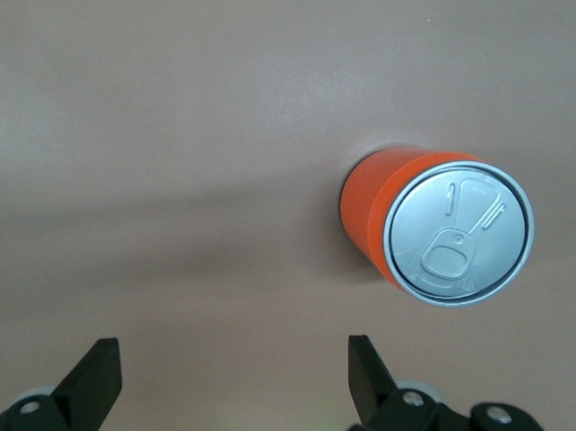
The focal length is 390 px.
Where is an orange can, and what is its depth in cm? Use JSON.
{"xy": [440, 220], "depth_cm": 41.9}
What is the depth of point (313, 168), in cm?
61.5
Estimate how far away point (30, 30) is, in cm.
58.7
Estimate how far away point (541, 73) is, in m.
0.583
